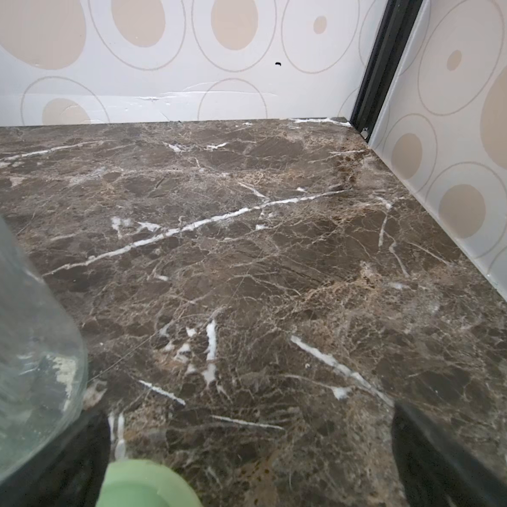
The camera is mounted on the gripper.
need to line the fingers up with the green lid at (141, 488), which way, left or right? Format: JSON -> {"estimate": "left"}
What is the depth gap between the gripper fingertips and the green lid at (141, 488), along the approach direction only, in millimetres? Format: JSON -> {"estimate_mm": 9}
